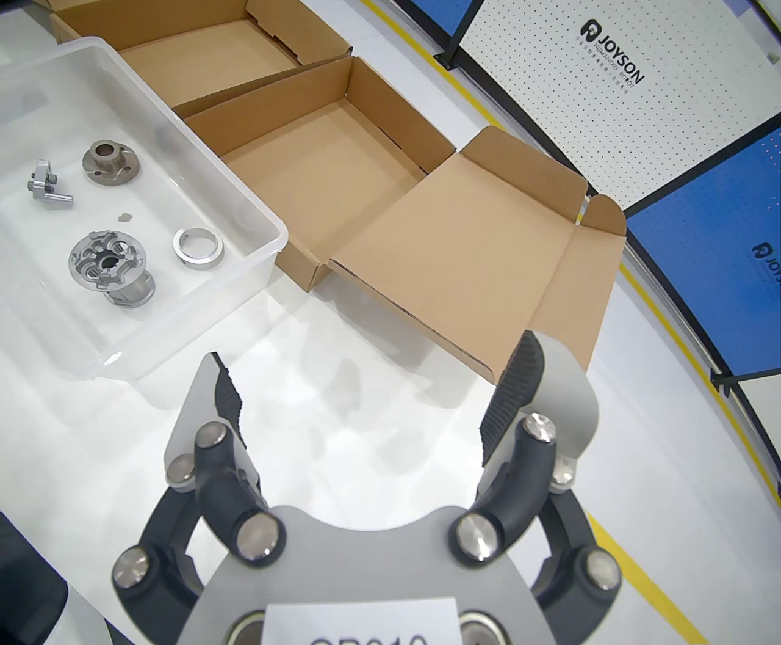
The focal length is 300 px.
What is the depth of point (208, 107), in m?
0.31
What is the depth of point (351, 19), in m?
1.31
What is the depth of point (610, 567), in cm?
6.2
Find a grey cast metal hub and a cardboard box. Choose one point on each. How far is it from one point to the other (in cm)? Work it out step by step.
Grey cast metal hub: pixel (107, 262), depth ≈ 24.4 cm
Cardboard box: pixel (470, 242), depth ≈ 36.6 cm
Gap in the image plane ≈ 35.2 cm
Depth gap = 36.6 − 24.4 = 12.2 cm
Straight-line distance = √(gap in the image plane² + depth gap²) = √(35.2² + 12.2²) = 37.3 cm
